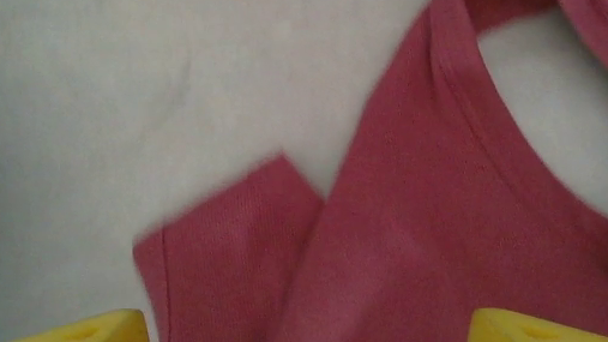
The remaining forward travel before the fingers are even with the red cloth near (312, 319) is 9.6 cm.
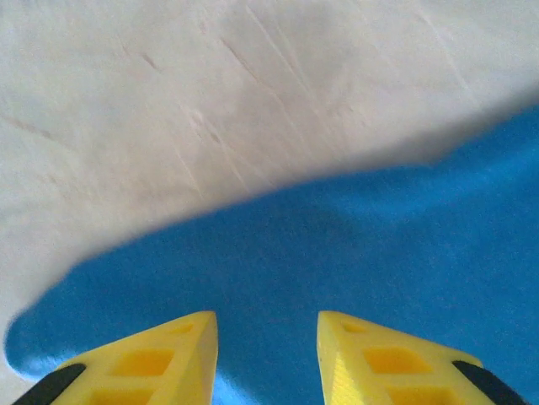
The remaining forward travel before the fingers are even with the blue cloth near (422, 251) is 2.8 cm.
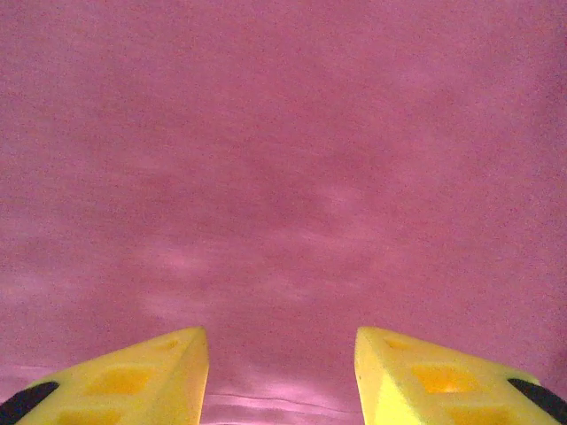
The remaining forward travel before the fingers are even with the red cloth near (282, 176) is 5.3 cm.
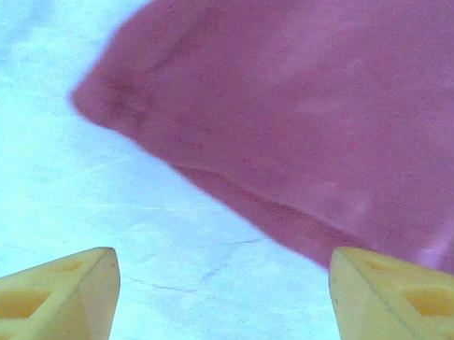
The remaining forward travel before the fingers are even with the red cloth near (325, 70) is 5.5 cm.
